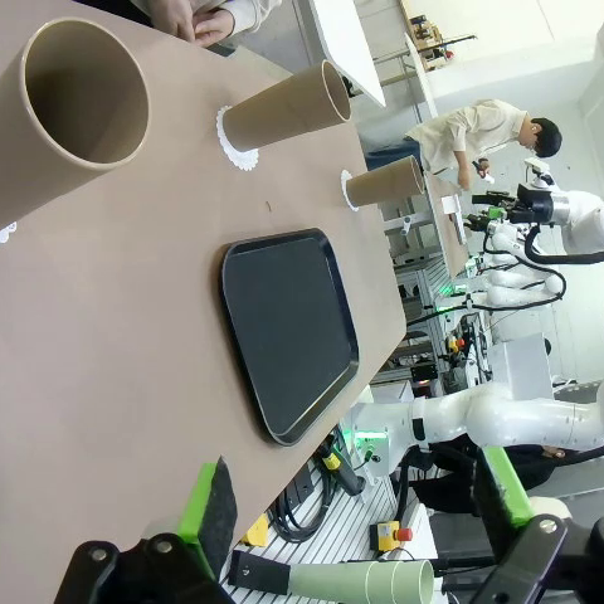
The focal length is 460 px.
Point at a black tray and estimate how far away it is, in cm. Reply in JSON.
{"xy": [287, 311], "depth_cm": 63.7}
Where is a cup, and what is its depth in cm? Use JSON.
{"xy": [61, 120], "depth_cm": 22.7}
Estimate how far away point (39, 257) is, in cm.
29.1
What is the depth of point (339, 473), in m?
0.920
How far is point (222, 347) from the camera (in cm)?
49.0
